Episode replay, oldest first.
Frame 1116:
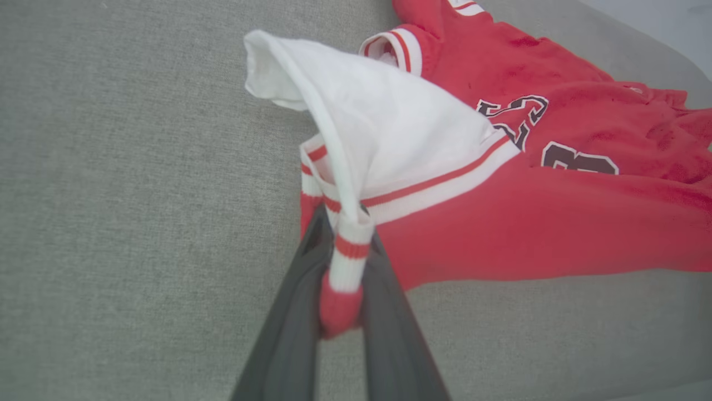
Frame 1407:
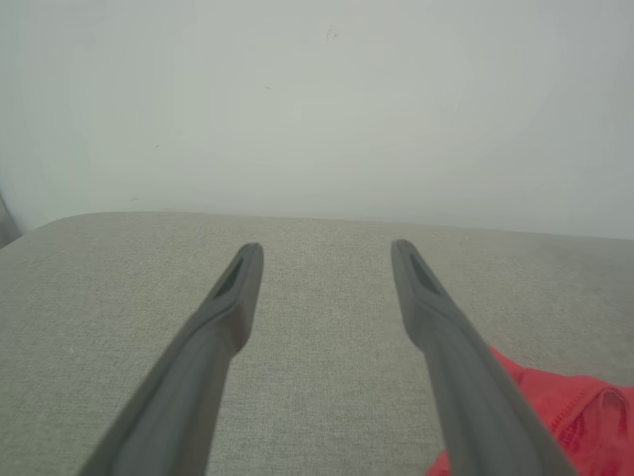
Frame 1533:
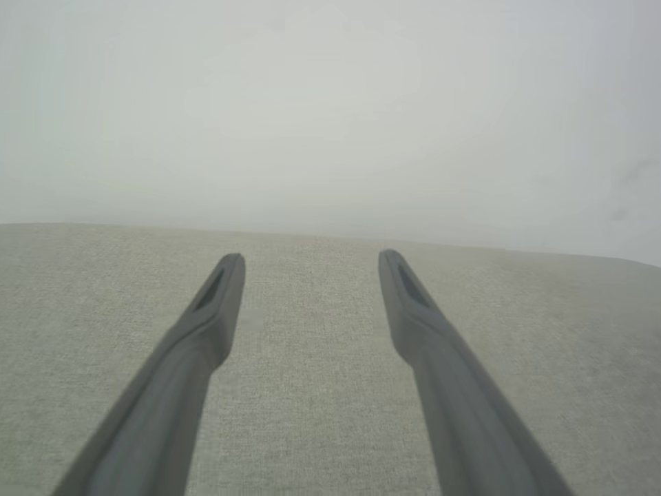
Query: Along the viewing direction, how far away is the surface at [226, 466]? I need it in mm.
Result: It's about 194 mm away.
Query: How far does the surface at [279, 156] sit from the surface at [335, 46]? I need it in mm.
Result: I'd say 189 mm.
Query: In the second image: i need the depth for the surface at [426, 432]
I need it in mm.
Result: The depth is 215 mm.
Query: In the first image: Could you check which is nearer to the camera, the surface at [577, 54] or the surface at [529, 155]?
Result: The surface at [529, 155] sits closer.
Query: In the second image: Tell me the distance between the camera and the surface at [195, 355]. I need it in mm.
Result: 69 mm or so.
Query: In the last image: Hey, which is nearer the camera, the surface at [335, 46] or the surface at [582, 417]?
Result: The surface at [582, 417], by the look of it.
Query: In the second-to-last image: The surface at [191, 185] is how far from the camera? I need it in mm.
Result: 656 mm.
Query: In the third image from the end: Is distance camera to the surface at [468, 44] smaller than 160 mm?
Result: nope
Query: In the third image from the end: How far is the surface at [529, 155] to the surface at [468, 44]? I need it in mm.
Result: Close to 106 mm.
